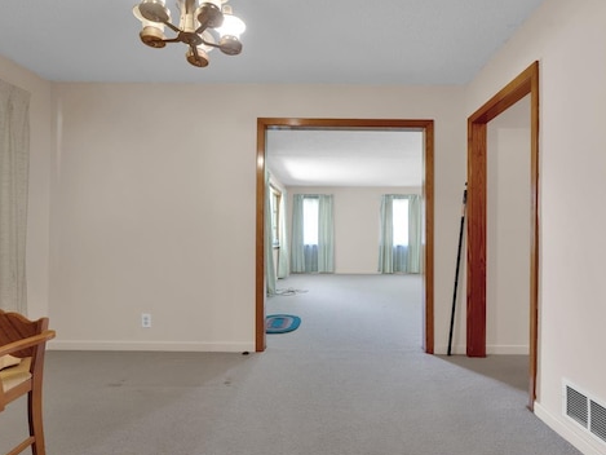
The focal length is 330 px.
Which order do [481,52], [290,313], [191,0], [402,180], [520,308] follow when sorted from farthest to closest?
[402,180] → [290,313] → [520,308] → [481,52] → [191,0]

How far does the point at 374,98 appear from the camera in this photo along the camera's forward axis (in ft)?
9.14

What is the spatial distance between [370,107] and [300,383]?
7.32ft

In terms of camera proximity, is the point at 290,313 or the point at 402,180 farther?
the point at 402,180

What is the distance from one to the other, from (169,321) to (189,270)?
46 cm

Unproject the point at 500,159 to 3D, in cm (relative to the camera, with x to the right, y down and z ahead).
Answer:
(165, -56, 262)

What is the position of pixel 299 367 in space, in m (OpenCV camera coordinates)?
(-0.02, 1.06, 2.50)

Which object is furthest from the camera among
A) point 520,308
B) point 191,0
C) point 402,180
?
point 402,180

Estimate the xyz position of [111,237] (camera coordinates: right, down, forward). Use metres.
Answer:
(-1.62, 0.09, 2.98)

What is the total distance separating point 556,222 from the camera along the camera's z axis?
1611 millimetres

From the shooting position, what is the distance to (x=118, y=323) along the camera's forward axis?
296 cm

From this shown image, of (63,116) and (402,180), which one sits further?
(402,180)

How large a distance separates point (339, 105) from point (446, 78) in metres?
0.89

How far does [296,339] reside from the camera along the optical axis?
10.5 feet

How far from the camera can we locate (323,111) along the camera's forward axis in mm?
2821

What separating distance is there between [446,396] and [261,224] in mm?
1862

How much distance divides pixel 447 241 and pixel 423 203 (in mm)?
381

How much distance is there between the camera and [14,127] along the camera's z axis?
2.70 m

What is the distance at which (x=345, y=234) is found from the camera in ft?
28.0

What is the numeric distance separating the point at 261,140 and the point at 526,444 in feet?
8.77

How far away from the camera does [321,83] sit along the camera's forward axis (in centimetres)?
281

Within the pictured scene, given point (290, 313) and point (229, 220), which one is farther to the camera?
point (290, 313)

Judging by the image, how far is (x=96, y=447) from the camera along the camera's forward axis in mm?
1625
